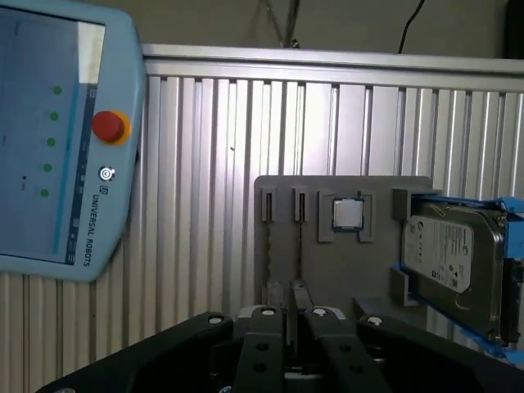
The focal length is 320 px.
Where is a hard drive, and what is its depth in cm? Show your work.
Location: (455, 264)
Endpoints: (458, 324), (465, 204)
Span in the image = √((465 − 458)² + (324 − 204)²) = 120 px
Actual span ≈ 10.3 cm
Depth = focal length × actual span / span in the image = 320 × 10.3 / 120 = 27.5 cm
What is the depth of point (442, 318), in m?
0.392
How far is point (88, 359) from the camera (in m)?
0.389
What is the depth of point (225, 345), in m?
0.102
